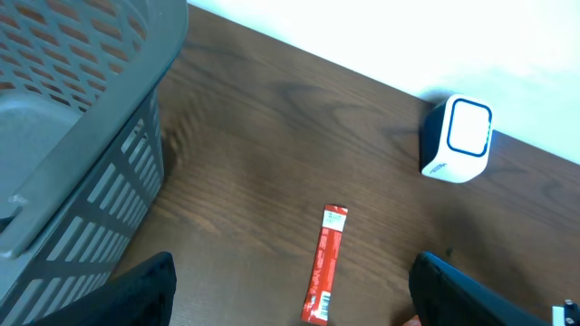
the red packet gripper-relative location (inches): 1.2 right, then 10.5 down, then 7.2 forward
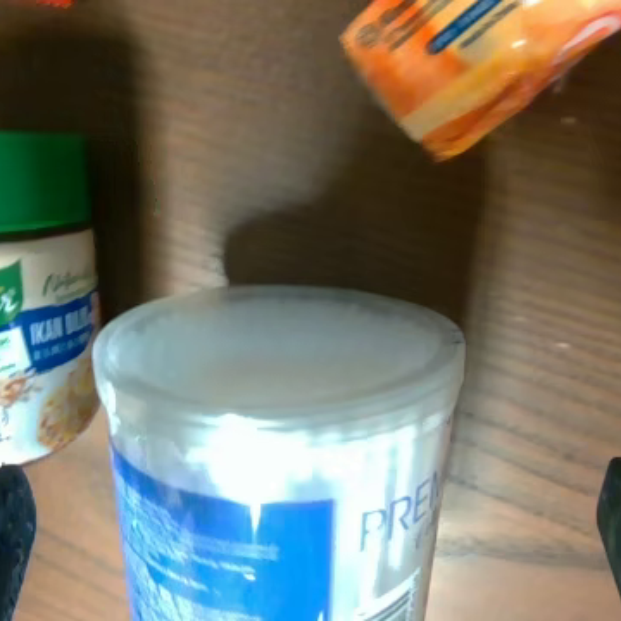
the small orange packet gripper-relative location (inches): 0.9 right, then 2.8 up, then 1.1 forward
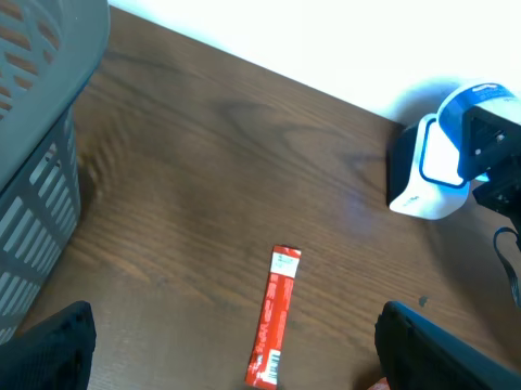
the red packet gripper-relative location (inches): 1.2 right, then 10.5 down, then 7.3 forward
